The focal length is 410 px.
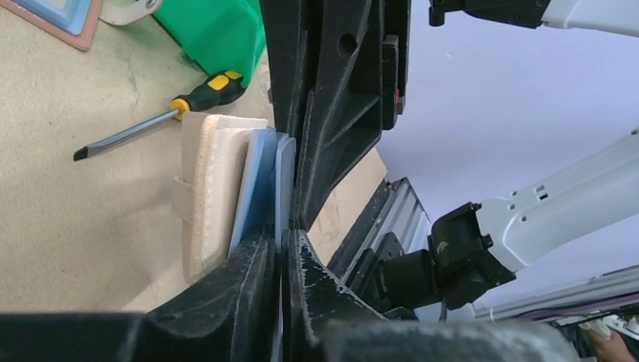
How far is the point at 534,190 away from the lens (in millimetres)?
399

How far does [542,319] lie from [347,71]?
740 mm

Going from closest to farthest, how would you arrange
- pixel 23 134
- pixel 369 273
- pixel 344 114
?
pixel 344 114, pixel 23 134, pixel 369 273

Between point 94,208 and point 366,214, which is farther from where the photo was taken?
point 366,214

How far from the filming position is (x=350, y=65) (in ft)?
0.558

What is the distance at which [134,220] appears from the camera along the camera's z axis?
0.263 meters

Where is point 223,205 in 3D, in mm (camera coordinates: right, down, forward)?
(-30, 8, 125)

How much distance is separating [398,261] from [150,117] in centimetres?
32.4

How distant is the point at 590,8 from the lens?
0.805 ft

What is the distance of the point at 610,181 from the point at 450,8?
0.745 ft

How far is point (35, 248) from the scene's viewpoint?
20.7 cm

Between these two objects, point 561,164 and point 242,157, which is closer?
point 242,157

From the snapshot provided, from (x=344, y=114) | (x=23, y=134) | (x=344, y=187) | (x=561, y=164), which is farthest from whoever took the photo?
(x=561, y=164)

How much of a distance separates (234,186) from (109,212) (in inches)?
6.40

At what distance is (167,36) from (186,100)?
3.34 inches

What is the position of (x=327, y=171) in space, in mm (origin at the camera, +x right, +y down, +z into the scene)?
(3, -4, 191)

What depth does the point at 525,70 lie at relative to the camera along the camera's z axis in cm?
63.7

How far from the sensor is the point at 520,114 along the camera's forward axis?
66.1 cm

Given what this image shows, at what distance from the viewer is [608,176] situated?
1.163 feet

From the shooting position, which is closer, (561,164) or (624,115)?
(624,115)

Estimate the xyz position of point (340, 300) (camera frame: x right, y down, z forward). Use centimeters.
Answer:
(0.4, 2.4, 8.2)

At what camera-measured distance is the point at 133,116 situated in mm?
296
